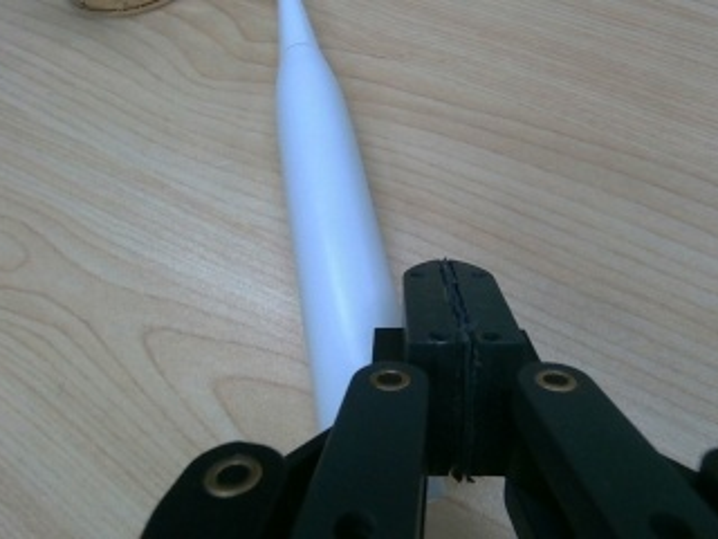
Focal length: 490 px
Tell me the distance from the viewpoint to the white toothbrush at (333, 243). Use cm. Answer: It's roughly 13.7 centimetres from the lens.
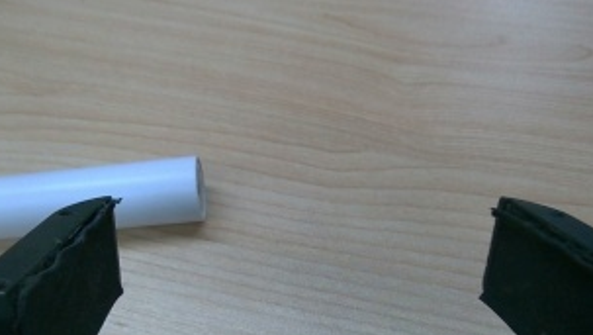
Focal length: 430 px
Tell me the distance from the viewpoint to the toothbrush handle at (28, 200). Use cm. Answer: It's roughly 15.3 centimetres from the lens.
